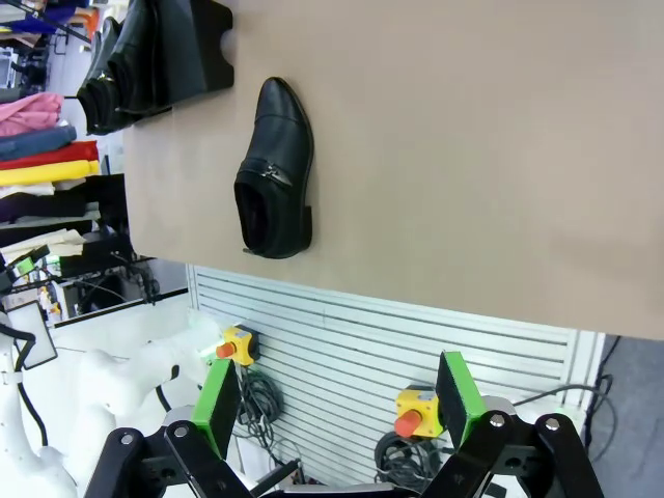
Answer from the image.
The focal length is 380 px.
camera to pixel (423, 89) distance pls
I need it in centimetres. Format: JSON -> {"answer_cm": 42.2}
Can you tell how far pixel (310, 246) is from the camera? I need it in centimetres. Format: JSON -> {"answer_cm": 57.9}
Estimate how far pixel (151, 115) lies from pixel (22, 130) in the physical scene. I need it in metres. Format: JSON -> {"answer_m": 1.302}
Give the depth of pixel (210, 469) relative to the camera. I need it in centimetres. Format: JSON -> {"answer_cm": 7.9}
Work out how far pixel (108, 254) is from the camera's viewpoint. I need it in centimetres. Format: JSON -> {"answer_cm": 265.5}
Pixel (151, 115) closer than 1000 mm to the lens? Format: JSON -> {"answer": true}
